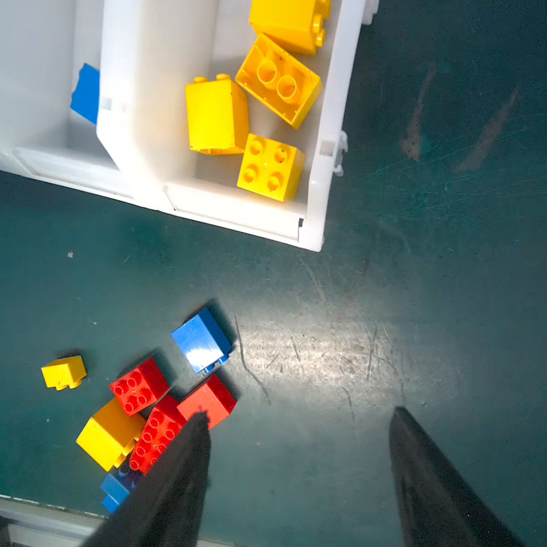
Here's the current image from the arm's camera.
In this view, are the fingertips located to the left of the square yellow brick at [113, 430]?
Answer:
no
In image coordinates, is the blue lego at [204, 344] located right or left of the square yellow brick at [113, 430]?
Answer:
right
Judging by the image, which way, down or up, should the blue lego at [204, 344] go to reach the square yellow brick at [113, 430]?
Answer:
down
